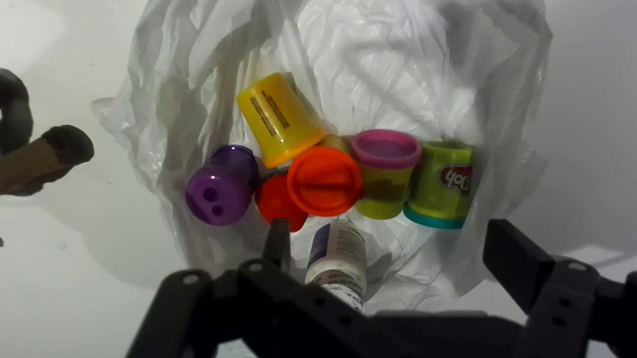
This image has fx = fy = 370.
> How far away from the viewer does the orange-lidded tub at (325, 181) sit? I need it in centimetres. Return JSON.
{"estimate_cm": 25.0}
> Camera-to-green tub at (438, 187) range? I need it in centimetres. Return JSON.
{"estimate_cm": 25.6}
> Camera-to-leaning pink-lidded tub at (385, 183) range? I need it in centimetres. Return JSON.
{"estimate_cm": 25.4}
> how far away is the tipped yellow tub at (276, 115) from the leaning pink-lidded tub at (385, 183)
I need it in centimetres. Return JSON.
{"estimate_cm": 8.9}
